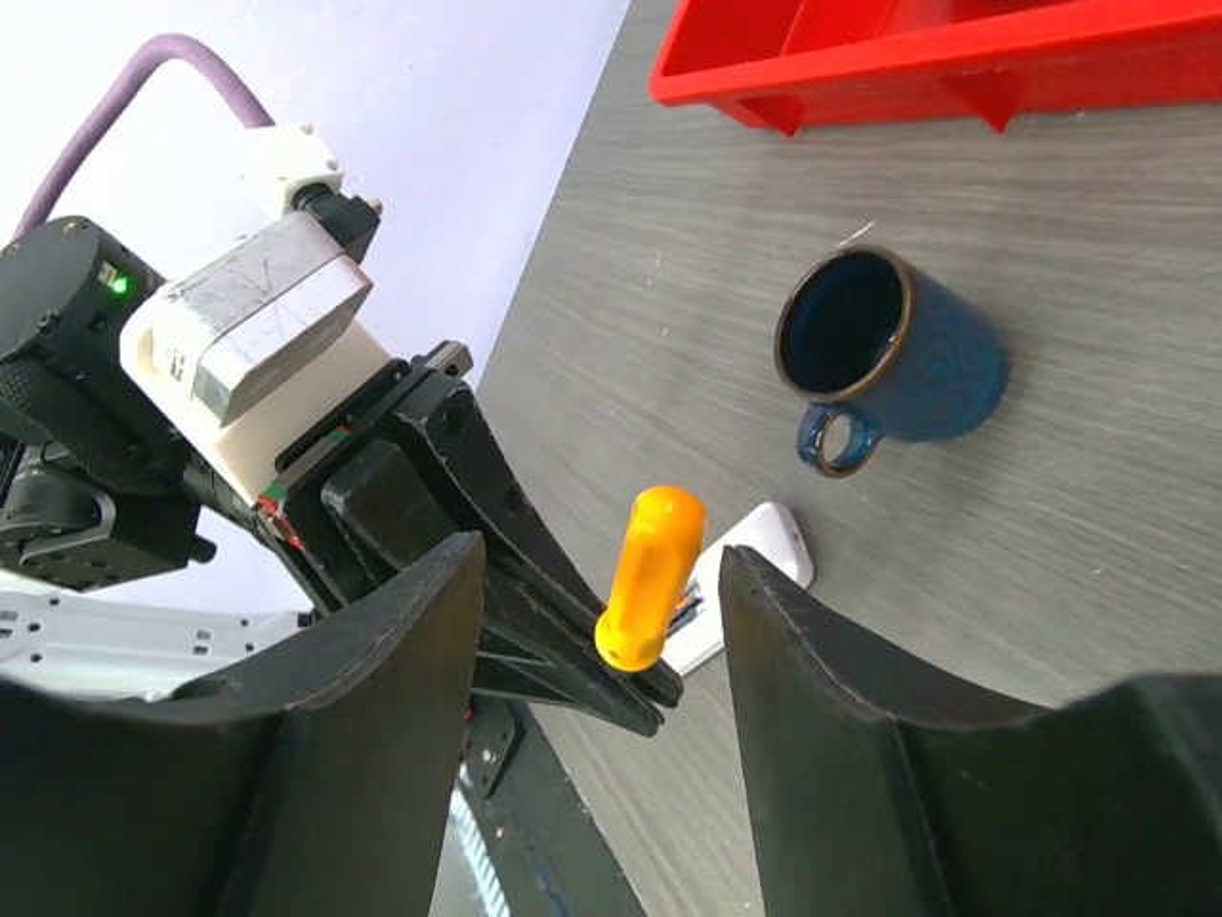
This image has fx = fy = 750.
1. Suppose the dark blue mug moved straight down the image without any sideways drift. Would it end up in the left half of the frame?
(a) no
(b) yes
a
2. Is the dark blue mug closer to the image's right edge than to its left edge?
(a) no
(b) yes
b
